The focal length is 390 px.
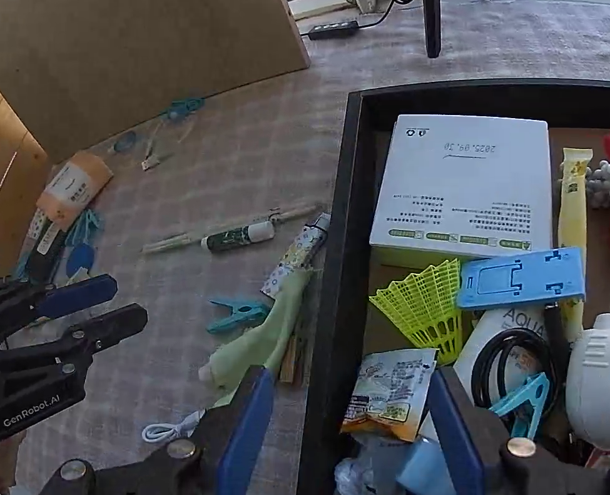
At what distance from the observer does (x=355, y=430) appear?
21.0cm

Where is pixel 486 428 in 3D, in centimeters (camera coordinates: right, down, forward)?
(4.3, 4.3, 7.7)

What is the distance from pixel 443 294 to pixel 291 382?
0.428ft

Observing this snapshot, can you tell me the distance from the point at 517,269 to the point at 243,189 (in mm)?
264

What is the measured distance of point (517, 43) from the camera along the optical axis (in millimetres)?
330

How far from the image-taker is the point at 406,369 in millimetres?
211

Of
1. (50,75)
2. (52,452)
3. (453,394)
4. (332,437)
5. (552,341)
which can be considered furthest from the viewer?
(50,75)

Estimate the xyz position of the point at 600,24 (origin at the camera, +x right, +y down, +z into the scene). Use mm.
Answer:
(341, -283, 301)

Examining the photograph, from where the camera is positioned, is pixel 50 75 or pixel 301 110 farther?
pixel 50 75

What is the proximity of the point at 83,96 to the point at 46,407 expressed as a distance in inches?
20.74

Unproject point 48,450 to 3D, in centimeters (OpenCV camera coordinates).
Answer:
(-32.7, 23.7, 34.7)

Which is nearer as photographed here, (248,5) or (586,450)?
(586,450)

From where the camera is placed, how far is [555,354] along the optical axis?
6.61 inches

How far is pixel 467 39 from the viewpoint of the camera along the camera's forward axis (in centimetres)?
35.8

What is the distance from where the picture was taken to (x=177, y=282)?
35.9cm

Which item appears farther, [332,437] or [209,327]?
[209,327]

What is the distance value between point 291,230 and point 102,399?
263 millimetres

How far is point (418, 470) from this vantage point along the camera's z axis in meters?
0.16

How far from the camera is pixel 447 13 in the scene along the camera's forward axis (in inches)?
15.34

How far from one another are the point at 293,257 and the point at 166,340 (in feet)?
0.48

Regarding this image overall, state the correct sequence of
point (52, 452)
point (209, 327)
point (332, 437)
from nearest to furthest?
point (332, 437), point (209, 327), point (52, 452)

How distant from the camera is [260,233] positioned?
328 millimetres

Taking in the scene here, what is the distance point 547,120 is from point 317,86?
245 millimetres
